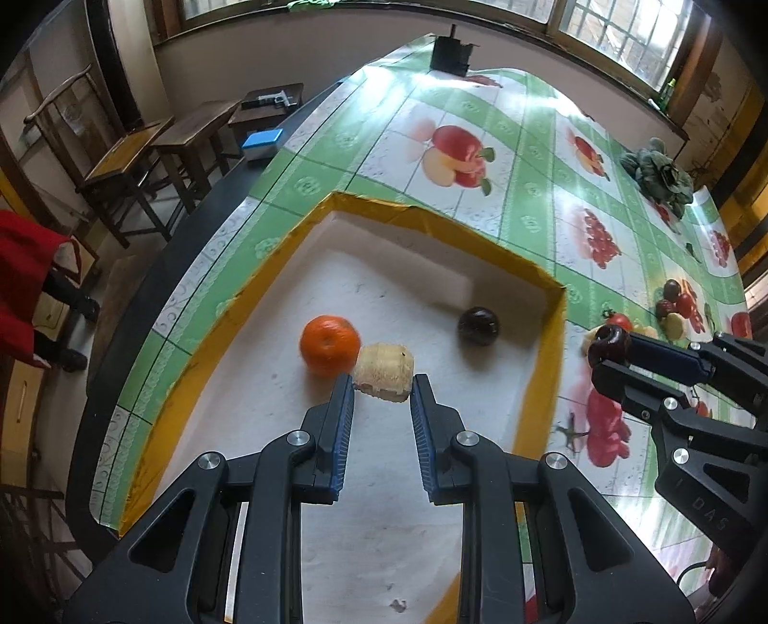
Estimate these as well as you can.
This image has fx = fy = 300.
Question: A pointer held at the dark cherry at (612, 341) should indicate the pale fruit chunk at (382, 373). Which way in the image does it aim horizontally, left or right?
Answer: Left

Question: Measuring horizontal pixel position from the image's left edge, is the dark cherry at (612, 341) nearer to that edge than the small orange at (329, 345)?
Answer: No

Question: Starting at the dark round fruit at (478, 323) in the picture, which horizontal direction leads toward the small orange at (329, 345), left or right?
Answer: Left

